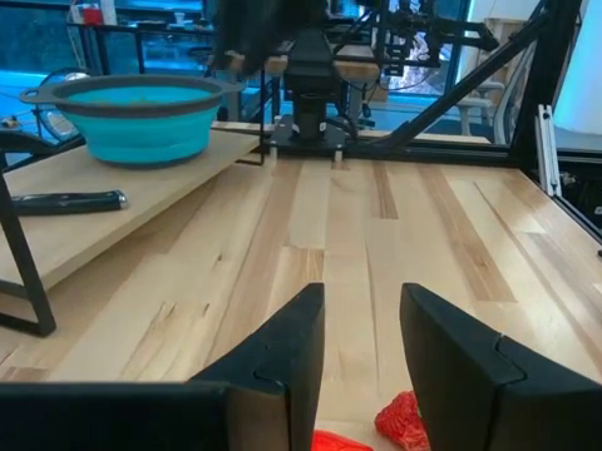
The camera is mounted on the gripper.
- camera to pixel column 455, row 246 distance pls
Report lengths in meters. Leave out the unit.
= 0.436
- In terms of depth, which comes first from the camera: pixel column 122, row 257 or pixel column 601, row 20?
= pixel column 122, row 257
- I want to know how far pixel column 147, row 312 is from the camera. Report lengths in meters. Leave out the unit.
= 0.337
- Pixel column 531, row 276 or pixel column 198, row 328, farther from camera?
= pixel column 531, row 276
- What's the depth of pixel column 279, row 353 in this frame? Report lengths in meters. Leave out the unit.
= 0.066
